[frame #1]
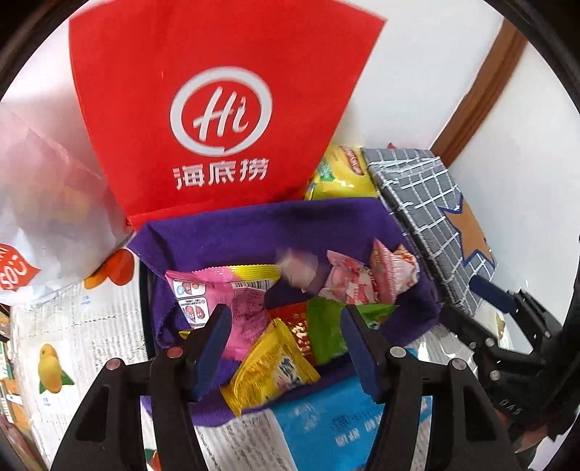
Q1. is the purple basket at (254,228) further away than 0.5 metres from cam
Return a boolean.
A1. false

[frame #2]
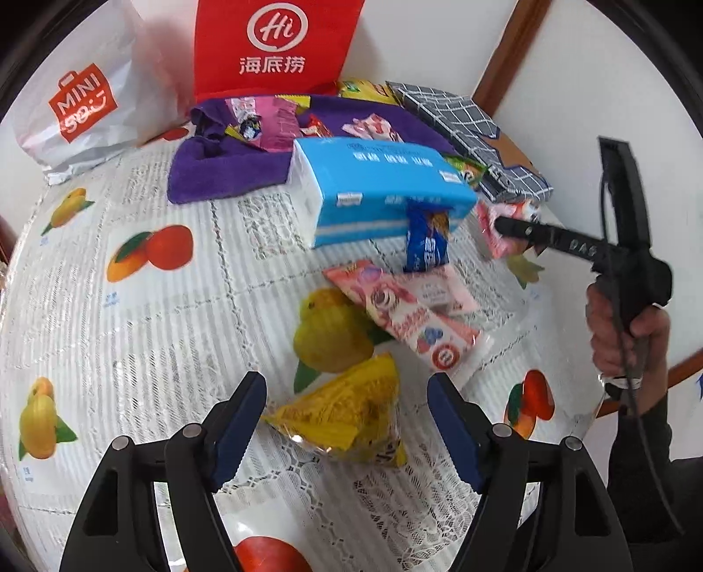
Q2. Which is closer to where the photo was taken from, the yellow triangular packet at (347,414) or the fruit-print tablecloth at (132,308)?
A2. the yellow triangular packet

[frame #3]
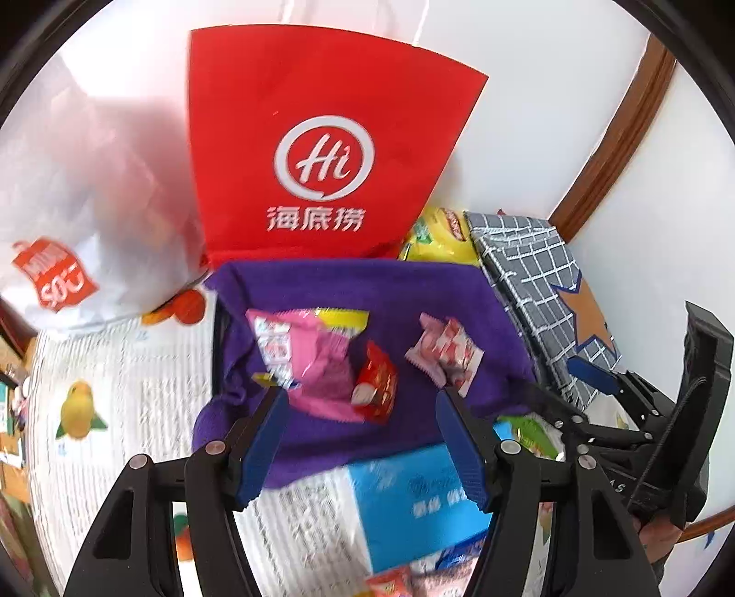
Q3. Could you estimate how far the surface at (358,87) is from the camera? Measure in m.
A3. ~0.156 metres

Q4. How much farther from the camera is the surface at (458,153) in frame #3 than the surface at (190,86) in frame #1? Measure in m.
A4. 0.236 metres

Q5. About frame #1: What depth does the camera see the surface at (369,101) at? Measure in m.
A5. ~0.302 metres

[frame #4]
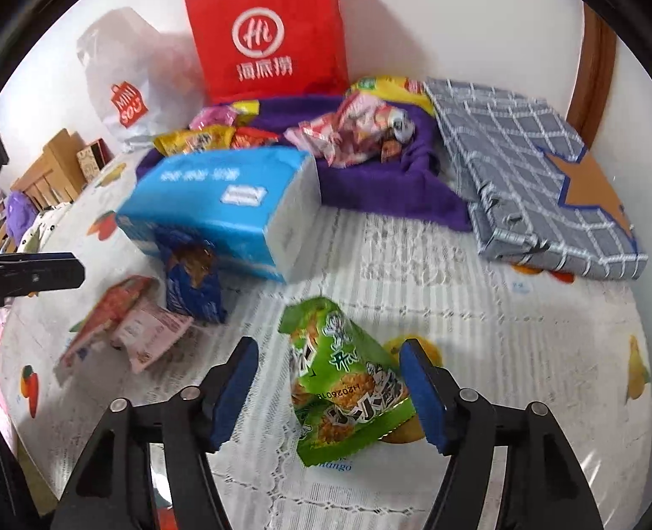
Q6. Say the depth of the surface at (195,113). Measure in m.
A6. ~0.379 metres

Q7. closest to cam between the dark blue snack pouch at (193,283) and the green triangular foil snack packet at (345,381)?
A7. the green triangular foil snack packet

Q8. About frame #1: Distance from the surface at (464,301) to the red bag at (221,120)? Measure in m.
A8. ~0.385 metres

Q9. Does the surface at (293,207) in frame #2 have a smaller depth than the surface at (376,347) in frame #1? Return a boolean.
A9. false

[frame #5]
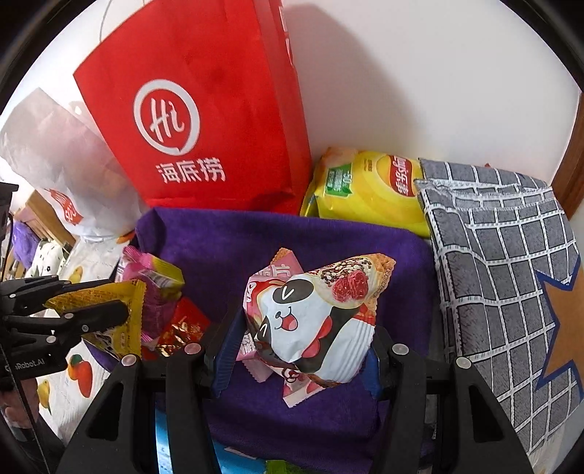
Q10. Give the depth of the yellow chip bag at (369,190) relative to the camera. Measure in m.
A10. ~0.220 metres

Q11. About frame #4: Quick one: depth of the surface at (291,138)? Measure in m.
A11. ~0.262 metres

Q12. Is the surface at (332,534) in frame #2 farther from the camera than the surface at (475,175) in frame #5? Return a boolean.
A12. false

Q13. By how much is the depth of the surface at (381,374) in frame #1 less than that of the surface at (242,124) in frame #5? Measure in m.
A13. 0.088 metres

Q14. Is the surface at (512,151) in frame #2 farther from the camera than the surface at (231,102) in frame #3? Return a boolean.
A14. true

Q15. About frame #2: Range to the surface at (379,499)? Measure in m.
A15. ~0.128 metres

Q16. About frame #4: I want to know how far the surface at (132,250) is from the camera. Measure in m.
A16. ~0.213 metres

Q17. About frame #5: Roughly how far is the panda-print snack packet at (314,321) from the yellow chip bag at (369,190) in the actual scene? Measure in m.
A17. ~0.178 metres

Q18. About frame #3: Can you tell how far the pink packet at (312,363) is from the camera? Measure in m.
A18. ~0.210 metres

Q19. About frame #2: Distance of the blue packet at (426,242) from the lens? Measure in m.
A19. ~0.204 metres

